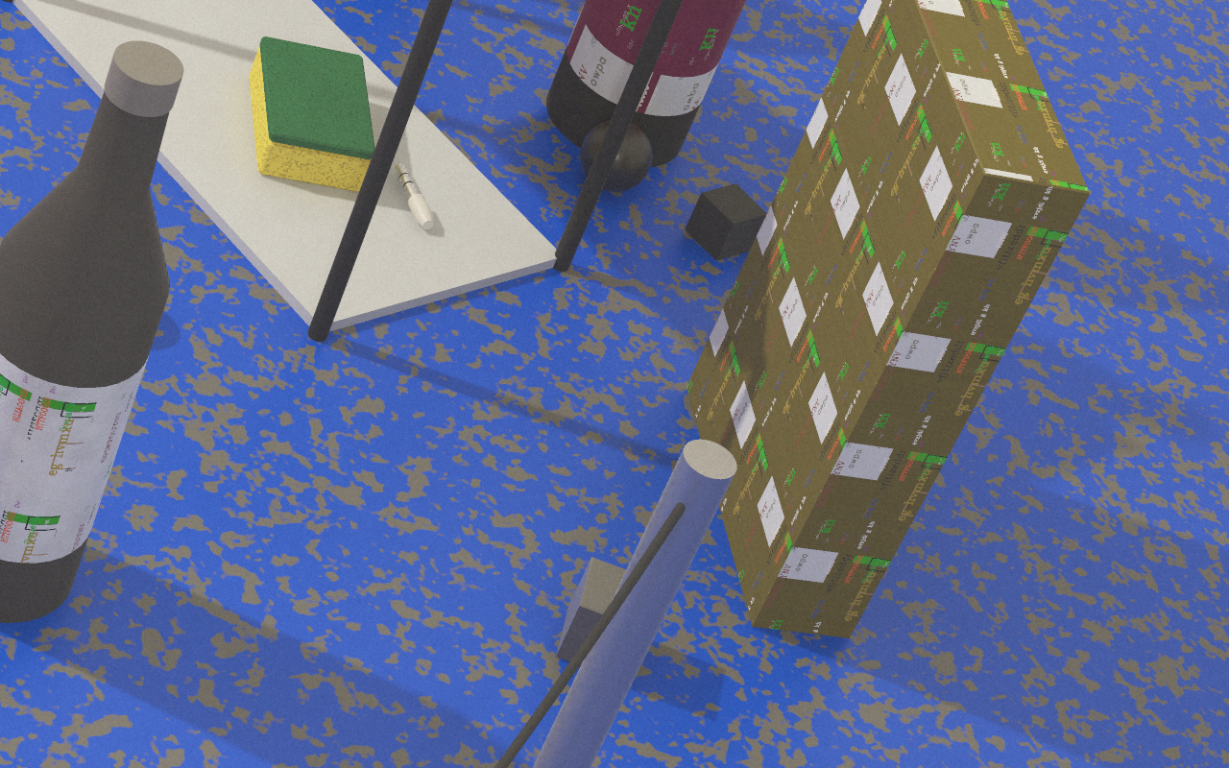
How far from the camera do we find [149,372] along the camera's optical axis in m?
1.708

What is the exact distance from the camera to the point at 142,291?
143.9 cm

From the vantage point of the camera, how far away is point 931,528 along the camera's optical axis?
183.1cm

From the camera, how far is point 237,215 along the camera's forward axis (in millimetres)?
1820

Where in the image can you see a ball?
[626,159]

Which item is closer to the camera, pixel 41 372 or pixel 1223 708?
pixel 41 372

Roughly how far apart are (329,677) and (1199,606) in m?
0.538

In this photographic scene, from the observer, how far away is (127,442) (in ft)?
5.458

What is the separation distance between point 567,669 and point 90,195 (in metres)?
0.362

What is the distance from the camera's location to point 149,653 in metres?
1.559

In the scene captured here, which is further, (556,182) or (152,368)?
(556,182)

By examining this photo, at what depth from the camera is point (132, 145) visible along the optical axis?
139.7cm

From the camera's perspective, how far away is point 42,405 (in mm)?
1457

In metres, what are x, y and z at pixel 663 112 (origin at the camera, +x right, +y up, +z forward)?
(0.029, 0.161, 1.973)

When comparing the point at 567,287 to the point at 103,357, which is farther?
the point at 567,287

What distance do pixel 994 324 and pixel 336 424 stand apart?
355 millimetres

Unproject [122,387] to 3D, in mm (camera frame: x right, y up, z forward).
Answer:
(-218, -1, 1468)

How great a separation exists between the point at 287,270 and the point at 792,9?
1.739 ft

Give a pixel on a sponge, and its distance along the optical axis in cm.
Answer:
(311,114), 186.1 cm
